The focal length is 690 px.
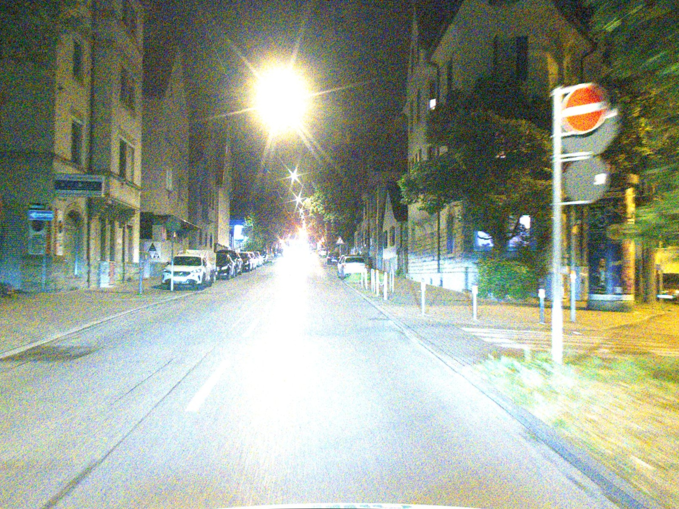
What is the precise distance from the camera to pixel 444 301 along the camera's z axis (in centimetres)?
2303

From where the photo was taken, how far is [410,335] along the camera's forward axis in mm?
13408

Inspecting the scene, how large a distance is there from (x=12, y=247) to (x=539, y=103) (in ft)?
64.3

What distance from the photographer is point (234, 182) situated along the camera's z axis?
7406cm

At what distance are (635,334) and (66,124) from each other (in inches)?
764

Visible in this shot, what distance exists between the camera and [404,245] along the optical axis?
4909cm

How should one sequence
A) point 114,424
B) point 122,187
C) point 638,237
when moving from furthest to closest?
point 122,187 → point 114,424 → point 638,237

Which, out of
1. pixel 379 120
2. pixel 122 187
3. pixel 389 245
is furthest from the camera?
pixel 379 120

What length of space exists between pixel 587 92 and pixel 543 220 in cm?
1534

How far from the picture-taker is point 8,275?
23.0 meters

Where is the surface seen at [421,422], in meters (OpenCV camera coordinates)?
(0.77, 1.52, 6.55)

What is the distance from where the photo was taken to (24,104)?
75.5 ft

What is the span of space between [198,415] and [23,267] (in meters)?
18.8

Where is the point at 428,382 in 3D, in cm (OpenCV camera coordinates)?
(110, 151, 849)

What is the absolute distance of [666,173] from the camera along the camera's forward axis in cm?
610

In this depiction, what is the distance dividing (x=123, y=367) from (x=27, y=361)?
5.33ft

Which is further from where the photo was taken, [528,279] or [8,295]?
[528,279]

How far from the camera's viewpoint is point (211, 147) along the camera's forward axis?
183 ft

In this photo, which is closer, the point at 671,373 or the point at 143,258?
the point at 671,373

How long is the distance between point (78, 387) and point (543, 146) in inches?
714

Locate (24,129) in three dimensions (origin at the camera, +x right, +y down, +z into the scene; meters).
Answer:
(-10.69, -4.05, 22.99)

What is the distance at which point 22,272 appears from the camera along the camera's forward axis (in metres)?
23.0

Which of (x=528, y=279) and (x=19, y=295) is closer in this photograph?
(x=19, y=295)
